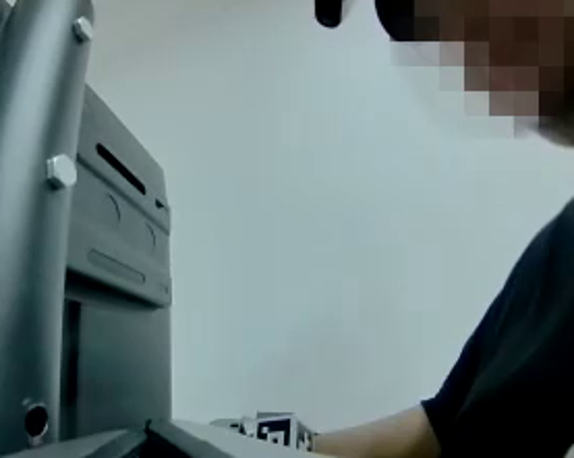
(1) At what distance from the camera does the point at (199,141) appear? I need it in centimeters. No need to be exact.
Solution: roughly 95 centimeters
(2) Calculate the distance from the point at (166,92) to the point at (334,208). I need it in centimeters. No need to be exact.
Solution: roughly 69 centimeters
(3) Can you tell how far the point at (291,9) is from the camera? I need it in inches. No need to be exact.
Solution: roughly 42 inches
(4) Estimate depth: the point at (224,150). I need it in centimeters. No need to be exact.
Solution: roughly 93 centimeters
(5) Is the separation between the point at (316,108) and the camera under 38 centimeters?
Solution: no
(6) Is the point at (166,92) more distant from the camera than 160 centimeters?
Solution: no
